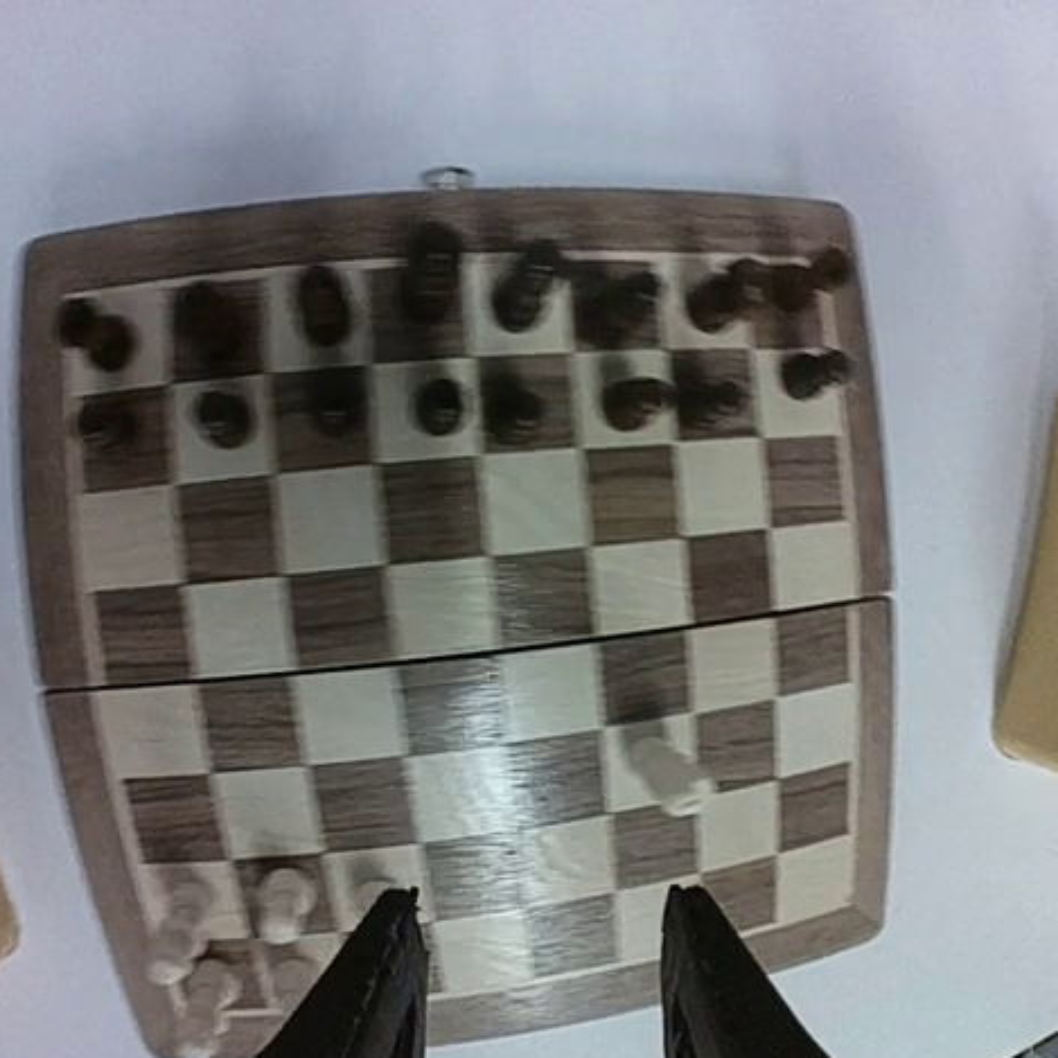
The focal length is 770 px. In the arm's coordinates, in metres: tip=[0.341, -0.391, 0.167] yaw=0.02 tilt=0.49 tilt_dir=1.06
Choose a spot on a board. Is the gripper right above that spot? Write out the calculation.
Board: at (377, 653)
Where the gripper would land: (432, 696)
Offset right in the picture ≈ -0.017 m
Offset up in the picture ≈ 0.013 m
Picture right, in the arm's axes = (cos(yaw), sin(yaw)) = (cos(0.02), sin(0.02)) = (1.000, 0.020)
Picture up, in the arm's axes = (-sin(yaw), cos(yaw)) = (-0.020, 1.000)
Move = offset right × picture right + offset up × picture up = -0.017 × (1.000, 0.020) + 0.013 × (-0.020, 1.000) = (-0.017, 0.013) m
Goal = tip + move = (0.341, -0.391) + (-0.017, 0.013) = (0.324, -0.378) m
Distance to move = √((-0.017)² + 0.013²) = 0.021 m
Lined up (within 0.02 m)? 0.021 ≥ 0.02, so no
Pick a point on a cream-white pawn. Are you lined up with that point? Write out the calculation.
Cream-white pawn: at (287, 892)
Where the gripper would land: (432, 696)
Offset right in the picture ≈ -0.048 m
Offset up in the picture ≈ -0.060 m
Picture right, in the arm's axes = (cos(yaw), sin(yaw)) = (cos(0.02), sin(0.02)) = (1.000, 0.020)
Picture up, in the arm's axes = (-sin(yaw), cos(yaw)) = (-0.020, 1.000)
Move = offset right × picture right + offset up × picture up = -0.048 × (1.000, 0.020) + (-0.060) × (-0.020, 1.000) = (-0.047, -0.061) m
Goal = tip + move = (0.341, -0.391) + (-0.047, -0.061) = (0.294, -0.452) m
Distance to move = √((-0.047)² + (-0.061)²) = 0.077 m
Lined up (within 0.02 m)? 0.077 ≥ 0.02, so no
